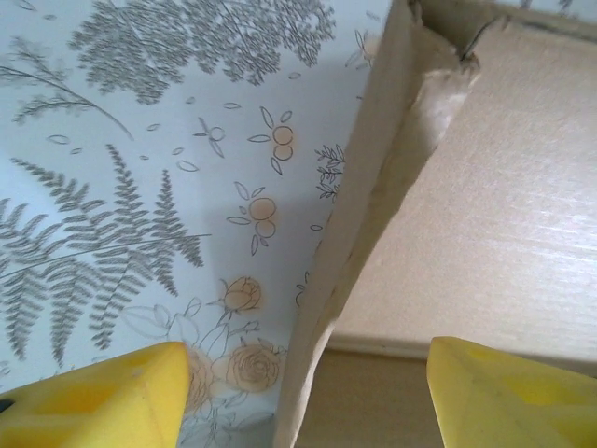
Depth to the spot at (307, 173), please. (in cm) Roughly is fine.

18 centimeters.

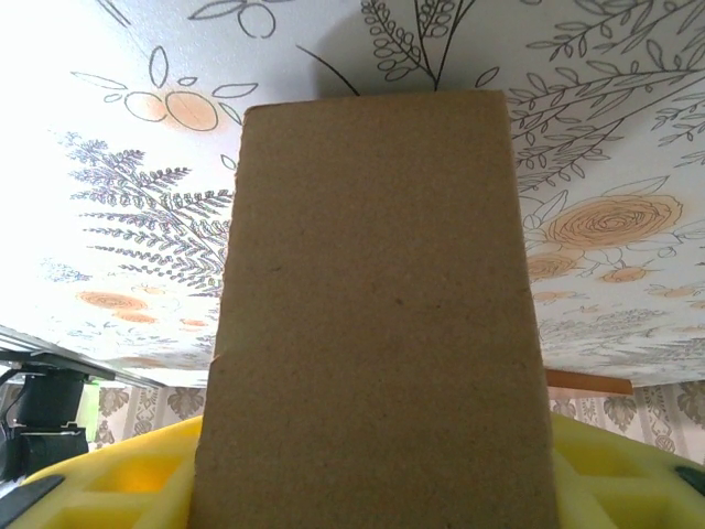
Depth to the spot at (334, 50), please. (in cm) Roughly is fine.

8 centimeters.

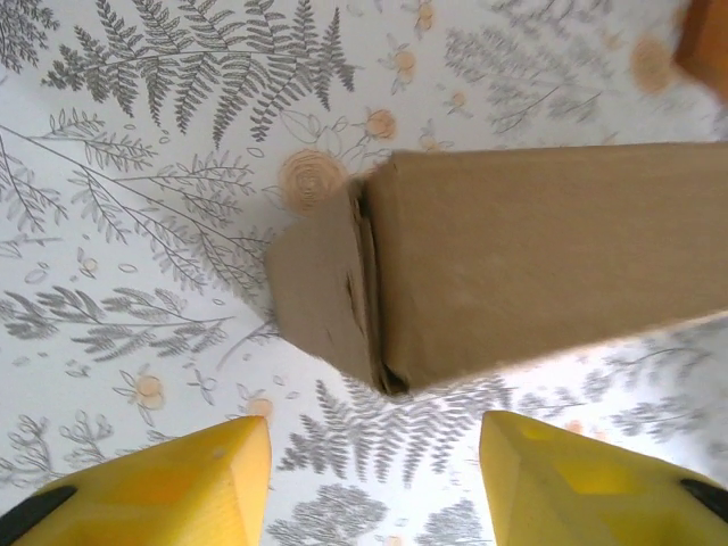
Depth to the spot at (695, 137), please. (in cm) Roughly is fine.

36 centimeters.

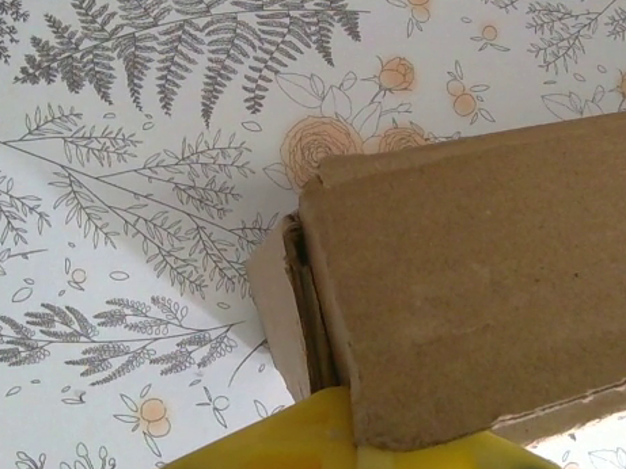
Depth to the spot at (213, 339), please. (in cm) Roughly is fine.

24 centimeters.

